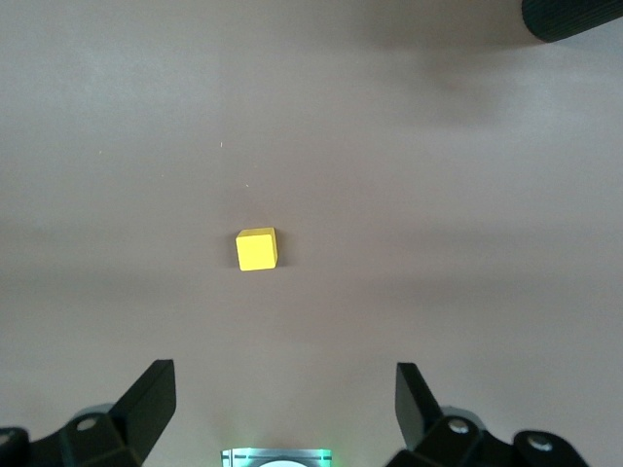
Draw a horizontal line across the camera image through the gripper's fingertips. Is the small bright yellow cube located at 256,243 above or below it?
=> Above
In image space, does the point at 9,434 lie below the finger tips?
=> Yes
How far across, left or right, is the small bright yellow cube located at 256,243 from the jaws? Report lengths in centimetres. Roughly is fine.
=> Left 6 cm
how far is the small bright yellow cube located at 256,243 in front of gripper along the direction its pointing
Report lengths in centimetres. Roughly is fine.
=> 36 cm
